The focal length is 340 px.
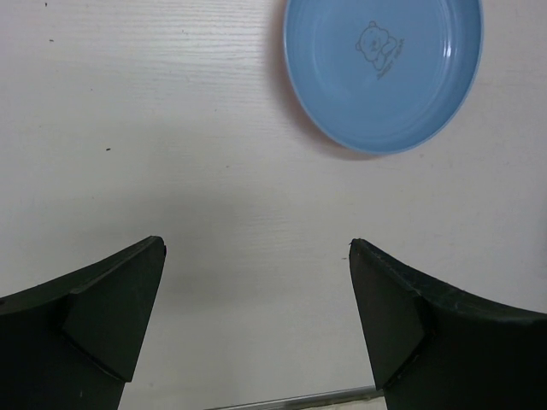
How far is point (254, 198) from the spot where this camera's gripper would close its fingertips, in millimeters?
195

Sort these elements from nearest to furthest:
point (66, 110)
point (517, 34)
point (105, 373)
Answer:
point (105, 373) < point (66, 110) < point (517, 34)

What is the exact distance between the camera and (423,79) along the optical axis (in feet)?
1.084

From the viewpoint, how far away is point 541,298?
461mm

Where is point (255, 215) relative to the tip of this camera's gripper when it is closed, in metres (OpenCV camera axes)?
(-0.007, -0.009, 0.198)

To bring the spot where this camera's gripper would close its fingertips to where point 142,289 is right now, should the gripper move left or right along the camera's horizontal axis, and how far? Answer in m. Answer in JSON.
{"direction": "left", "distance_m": 0.042}

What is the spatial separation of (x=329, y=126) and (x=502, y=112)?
8.51 inches

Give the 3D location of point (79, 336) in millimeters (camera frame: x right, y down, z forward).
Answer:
(-48, 33, 86)

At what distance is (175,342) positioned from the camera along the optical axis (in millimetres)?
369

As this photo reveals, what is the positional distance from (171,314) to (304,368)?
180 mm

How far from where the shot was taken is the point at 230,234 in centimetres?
34.8

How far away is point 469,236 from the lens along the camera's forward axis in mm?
408

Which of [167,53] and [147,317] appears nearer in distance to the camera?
[147,317]

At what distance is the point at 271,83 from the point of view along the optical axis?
315 mm

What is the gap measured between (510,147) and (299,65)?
0.274m

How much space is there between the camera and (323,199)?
1.174 ft

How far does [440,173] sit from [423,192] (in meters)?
0.028

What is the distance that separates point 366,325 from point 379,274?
28mm

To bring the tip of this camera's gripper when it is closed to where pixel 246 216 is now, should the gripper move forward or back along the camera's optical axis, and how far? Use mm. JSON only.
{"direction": "forward", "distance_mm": 197}

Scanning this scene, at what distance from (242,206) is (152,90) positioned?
13.6 cm

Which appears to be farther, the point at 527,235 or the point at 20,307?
the point at 527,235

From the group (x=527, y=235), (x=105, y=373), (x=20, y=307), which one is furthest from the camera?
(x=527, y=235)

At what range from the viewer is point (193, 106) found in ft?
1.010

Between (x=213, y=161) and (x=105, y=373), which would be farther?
(x=213, y=161)

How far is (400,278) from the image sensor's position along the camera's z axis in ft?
0.308

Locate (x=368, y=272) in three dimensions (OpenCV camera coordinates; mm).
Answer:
(37, 23, 120)

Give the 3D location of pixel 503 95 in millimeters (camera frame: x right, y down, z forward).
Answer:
(262, -125, 366)
